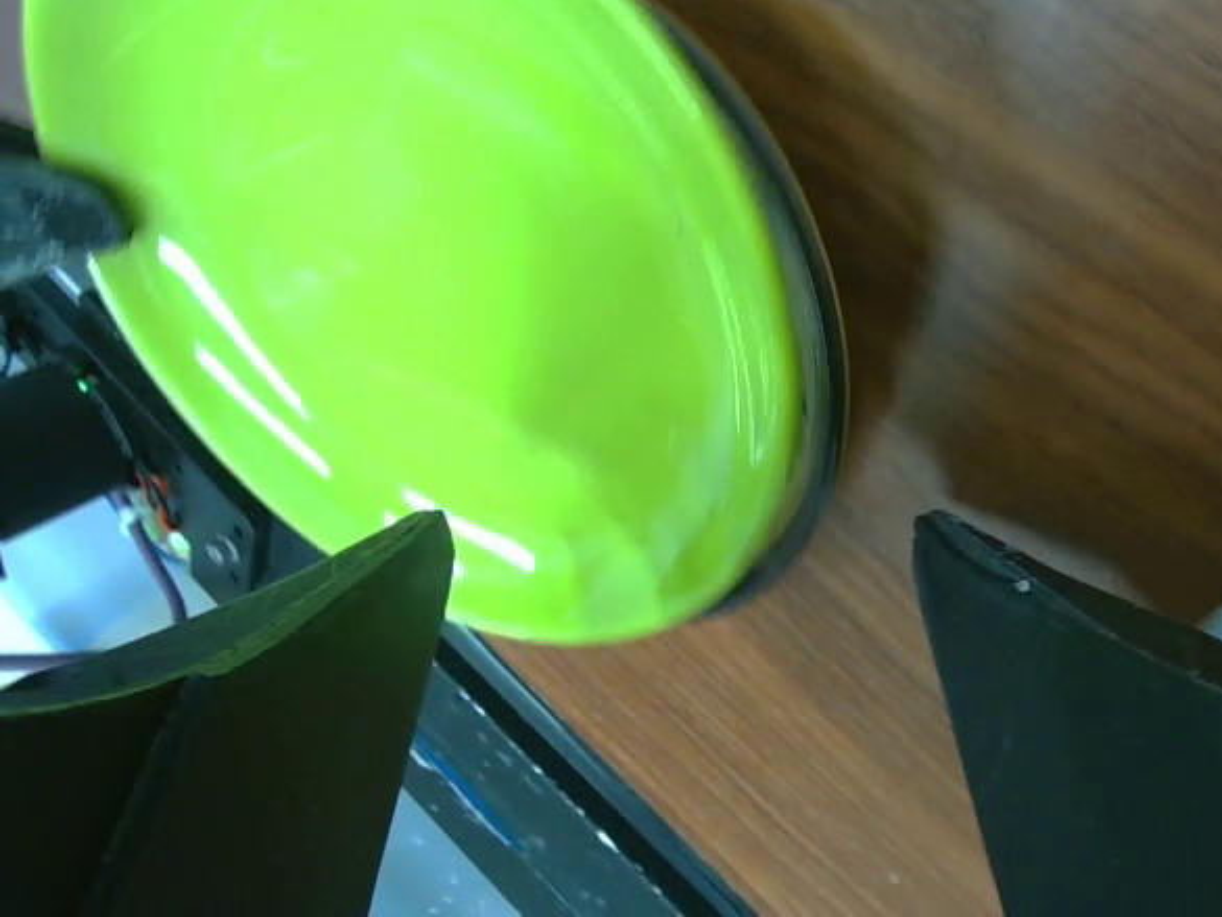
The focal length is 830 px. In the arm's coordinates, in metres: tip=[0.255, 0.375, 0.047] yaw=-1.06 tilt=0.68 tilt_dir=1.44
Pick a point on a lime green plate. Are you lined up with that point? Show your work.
Lime green plate: at (448, 264)
Where the gripper would land if lowered straight down: (678, 526)
Gap right in the image ≈ -0.052 m
Gap up in the image ≈ 0.040 m
Image right, in the arm's axes = (cos(yaw), sin(yaw)) = (cos(-1.06), sin(-1.06)) = (0.489, -0.872)
Image up, in the arm's axes = (-sin(yaw), cos(yaw)) = (0.872, 0.489)
Move = gap right · image right + gap up · image up = -0.052 · (0.489, -0.872) + 0.040 · (0.872, 0.489) = (0.009, 0.065) m
Target = tip + move = (0.255, 0.375) + (0.009, 0.065) = (0.264, 0.440) m
Length of the move = √(0.009² + 0.065²) = 0.066 m
Lined up (within 0.02 m)? 0.066 ≥ 0.02, so no
